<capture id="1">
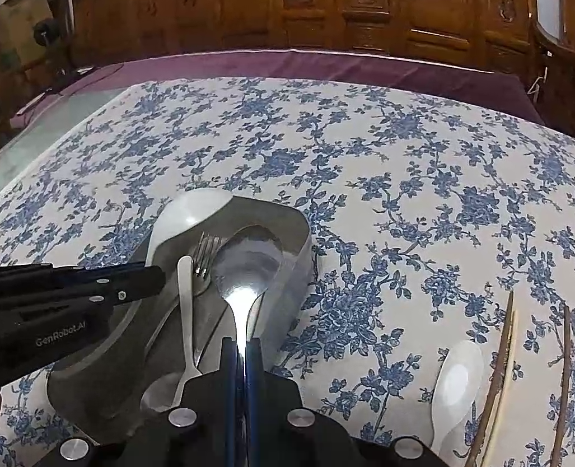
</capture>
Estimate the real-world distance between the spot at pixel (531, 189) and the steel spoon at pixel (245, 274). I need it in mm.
384 millimeters.
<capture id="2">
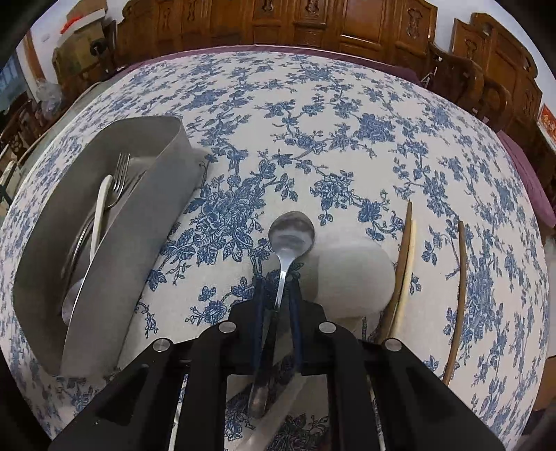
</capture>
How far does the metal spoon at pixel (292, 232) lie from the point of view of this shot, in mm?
137 millimeters.
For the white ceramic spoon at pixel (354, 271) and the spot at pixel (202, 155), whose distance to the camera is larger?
The spot at pixel (202, 155).
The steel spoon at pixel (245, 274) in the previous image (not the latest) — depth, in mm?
140 millimeters.
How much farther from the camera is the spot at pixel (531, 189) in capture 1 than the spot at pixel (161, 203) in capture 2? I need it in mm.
213 millimeters.
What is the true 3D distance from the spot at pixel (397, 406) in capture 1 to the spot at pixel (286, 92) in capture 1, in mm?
503 millimeters.
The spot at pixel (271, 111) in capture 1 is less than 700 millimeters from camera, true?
Yes.
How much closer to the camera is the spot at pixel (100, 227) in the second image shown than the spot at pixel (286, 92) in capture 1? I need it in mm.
410 millimeters.
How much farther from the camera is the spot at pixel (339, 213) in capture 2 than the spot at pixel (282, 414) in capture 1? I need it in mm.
73 millimeters.
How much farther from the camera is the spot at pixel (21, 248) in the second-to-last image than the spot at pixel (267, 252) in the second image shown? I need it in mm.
206 millimeters.
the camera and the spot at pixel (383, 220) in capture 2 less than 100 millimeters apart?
No.
